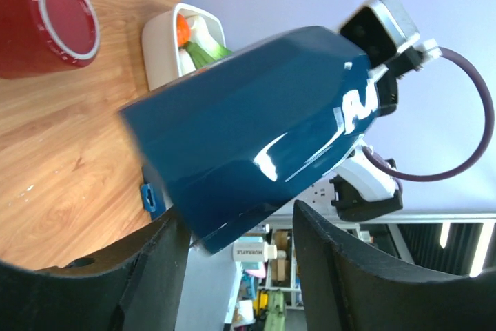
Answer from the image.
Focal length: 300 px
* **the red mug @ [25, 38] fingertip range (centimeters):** 23.3
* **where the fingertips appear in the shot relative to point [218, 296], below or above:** above
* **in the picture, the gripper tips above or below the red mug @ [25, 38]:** below
